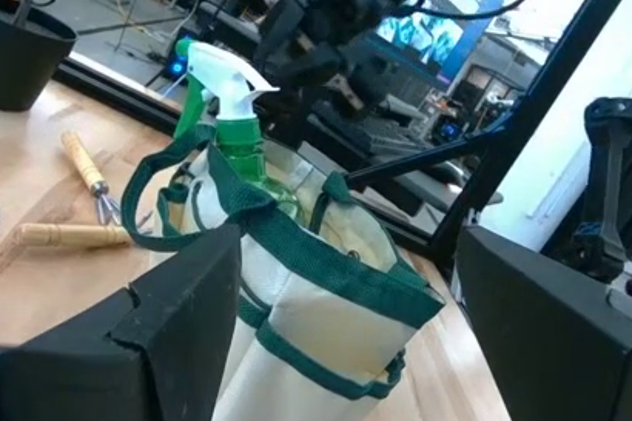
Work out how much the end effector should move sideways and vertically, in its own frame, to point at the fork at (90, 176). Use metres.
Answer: left: 0.211 and down: 0.117
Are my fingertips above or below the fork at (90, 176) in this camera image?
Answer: below
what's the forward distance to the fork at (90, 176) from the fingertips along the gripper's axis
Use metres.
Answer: 0.328
